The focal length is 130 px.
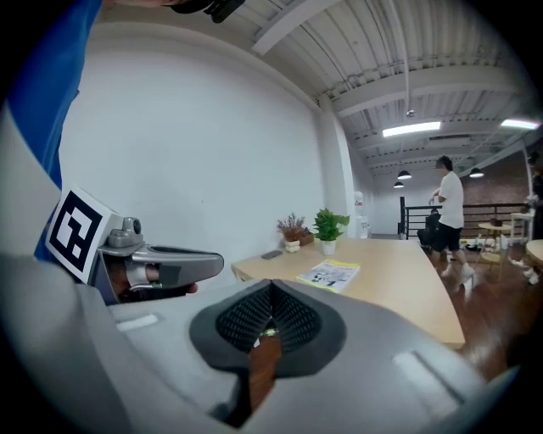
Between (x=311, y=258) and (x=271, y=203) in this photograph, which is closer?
(x=311, y=258)

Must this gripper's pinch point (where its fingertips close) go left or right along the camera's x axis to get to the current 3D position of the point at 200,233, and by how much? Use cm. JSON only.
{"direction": "left", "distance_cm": 39.4}

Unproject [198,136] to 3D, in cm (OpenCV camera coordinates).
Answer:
(-44.0, -47.0, 62.2)

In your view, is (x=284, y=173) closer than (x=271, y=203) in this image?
No

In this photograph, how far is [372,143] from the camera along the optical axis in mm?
2591

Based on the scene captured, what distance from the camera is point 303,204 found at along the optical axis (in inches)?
50.70

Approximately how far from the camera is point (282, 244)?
107.6 centimetres

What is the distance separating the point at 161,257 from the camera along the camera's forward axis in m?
0.097

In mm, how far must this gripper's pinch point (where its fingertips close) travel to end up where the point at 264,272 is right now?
550

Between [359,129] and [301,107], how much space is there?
6.803 feet

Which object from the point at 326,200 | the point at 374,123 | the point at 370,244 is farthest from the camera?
the point at 374,123

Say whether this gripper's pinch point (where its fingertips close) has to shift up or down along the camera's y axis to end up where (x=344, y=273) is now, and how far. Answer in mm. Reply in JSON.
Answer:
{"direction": "down", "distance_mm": 191}

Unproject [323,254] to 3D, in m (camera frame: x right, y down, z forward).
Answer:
(0.321, 0.247, 0.766)

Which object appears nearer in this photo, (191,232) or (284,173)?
(191,232)

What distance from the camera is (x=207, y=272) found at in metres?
0.133

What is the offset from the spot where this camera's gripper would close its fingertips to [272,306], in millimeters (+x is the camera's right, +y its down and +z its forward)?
(7, 24, -10)

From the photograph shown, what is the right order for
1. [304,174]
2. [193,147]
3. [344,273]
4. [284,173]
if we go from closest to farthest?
1. [344,273]
2. [193,147]
3. [284,173]
4. [304,174]

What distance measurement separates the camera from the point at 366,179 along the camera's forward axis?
151.45 inches

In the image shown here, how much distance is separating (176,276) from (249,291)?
3.30 inches

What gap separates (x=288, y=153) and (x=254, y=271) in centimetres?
106.4

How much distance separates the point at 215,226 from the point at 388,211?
18.760ft

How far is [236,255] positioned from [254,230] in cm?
20.8

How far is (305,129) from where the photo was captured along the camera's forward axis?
139.5cm

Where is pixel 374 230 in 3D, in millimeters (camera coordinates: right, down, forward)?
(3975, 551, 4236)

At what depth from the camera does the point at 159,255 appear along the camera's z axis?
3.91 inches

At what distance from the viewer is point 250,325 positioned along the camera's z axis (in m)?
0.074

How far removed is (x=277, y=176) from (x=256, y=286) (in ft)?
3.398
